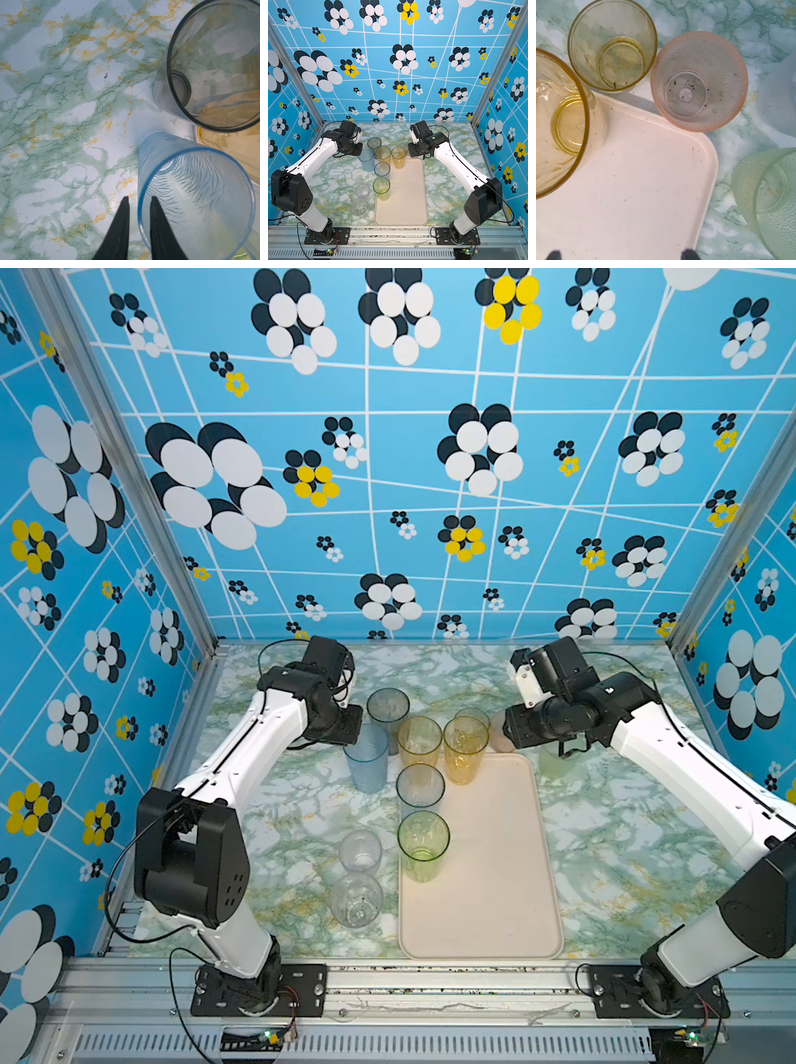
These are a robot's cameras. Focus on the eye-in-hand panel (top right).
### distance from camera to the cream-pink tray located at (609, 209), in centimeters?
It's about 28.8 cm away.

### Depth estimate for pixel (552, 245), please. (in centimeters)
It's about 28.5 cm away.

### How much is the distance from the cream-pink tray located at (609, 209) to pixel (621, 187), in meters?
Approximately 0.025 m.

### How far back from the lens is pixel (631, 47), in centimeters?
The depth is 29.2 cm.

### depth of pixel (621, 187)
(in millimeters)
Around 289 mm.

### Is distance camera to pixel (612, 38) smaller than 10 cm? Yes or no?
no

